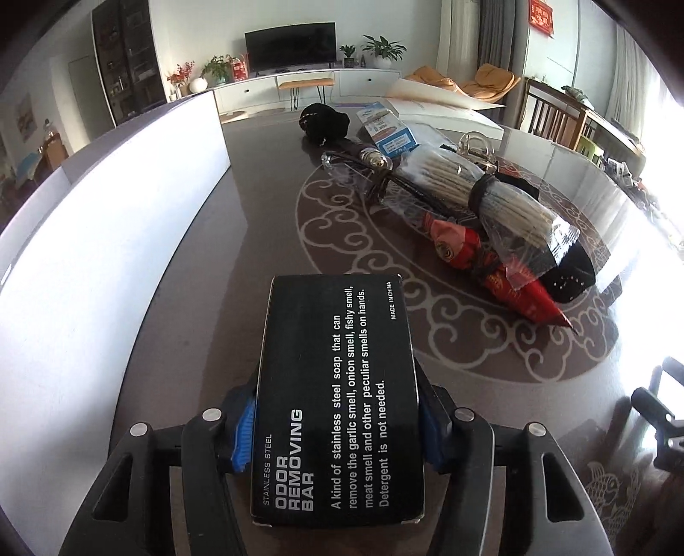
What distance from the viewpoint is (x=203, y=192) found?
0.22 metres

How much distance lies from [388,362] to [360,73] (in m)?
2.87

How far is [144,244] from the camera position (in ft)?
0.49

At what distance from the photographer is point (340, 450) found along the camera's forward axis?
7.7 centimetres

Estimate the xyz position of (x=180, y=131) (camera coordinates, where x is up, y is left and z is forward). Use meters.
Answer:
(0.139, 0.131, 0.161)

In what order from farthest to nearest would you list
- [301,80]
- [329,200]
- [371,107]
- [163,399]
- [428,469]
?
1. [301,80]
2. [371,107]
3. [329,200]
4. [163,399]
5. [428,469]

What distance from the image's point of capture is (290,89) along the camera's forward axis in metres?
1.96

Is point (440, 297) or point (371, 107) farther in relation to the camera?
point (371, 107)

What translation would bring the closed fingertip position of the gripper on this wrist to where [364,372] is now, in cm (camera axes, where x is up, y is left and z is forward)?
(0.8, -1.1, -3.8)

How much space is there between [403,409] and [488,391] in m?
0.07

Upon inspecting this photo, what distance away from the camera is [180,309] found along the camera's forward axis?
157mm

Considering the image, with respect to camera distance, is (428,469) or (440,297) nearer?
(428,469)

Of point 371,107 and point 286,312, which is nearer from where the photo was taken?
point 286,312

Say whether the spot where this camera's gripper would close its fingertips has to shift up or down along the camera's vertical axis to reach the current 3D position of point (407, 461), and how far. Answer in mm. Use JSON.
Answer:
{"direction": "down", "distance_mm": 20}

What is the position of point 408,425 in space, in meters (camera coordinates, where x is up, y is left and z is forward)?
(-0.044, -0.025, 0.080)

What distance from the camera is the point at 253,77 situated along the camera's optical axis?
1.88 metres

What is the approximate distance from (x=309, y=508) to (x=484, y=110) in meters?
2.86

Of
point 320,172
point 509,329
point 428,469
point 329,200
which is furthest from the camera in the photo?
point 320,172

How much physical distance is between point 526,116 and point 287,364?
2.76 meters

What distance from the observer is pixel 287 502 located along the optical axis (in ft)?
0.22

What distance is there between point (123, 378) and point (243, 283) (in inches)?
4.25

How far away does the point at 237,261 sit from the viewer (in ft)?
0.59

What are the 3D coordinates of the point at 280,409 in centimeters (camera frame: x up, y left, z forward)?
(-4.0, 1.9, 8.6)

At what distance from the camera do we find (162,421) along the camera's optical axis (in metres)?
0.11

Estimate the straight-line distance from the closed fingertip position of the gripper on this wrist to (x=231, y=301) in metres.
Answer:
0.08

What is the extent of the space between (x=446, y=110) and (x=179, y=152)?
0.44 m

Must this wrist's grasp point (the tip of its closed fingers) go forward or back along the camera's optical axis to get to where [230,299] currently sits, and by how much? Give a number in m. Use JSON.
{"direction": "forward", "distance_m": 0.030}
